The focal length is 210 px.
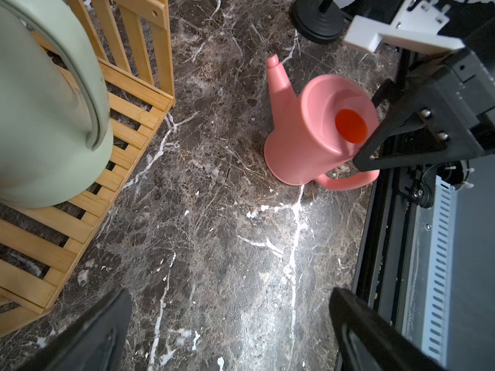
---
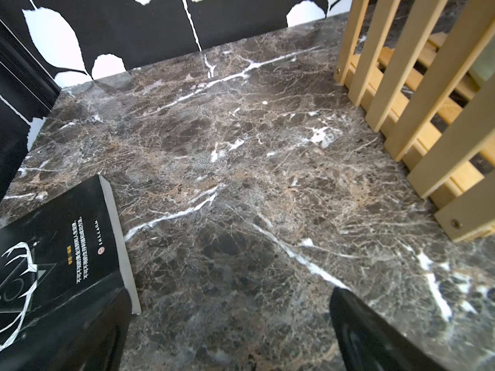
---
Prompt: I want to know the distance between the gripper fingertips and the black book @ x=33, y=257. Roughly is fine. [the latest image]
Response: ~8 inches

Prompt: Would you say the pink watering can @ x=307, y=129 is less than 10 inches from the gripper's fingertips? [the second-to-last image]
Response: Yes

